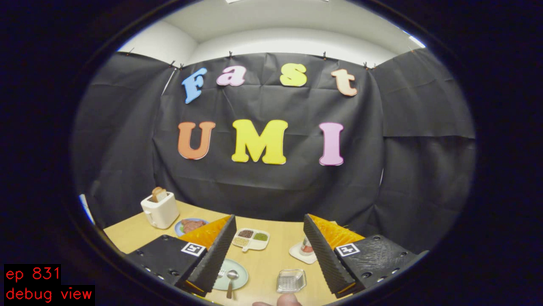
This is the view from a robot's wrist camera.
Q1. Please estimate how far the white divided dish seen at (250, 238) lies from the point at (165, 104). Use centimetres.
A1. I'd say 132.0 centimetres.

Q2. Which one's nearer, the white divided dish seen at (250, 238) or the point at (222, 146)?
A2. Pretty sure it's the white divided dish seen at (250, 238).

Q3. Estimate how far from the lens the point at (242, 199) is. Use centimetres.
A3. The depth is 81.5 centimetres.

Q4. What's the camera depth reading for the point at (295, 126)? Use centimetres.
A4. About 84.1 centimetres from the camera.

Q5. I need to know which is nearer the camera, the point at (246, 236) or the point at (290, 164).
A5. I'd say the point at (246, 236).

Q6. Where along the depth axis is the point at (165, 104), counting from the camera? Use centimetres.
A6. That's 83.0 centimetres.

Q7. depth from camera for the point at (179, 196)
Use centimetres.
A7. Approximately 81.5 centimetres.

